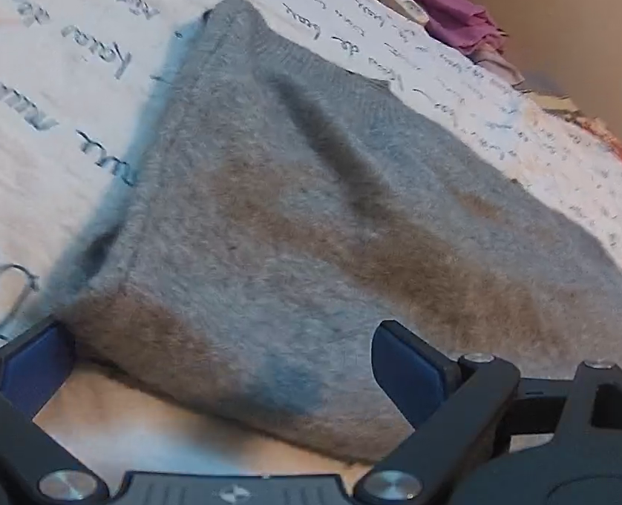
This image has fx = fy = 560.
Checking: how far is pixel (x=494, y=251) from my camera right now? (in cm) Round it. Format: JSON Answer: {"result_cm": 28}
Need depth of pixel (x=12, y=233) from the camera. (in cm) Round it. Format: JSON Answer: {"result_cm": 15}
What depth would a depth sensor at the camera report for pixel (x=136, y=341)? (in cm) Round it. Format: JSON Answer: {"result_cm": 14}
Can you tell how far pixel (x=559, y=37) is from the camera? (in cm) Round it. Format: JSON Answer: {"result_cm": 186}
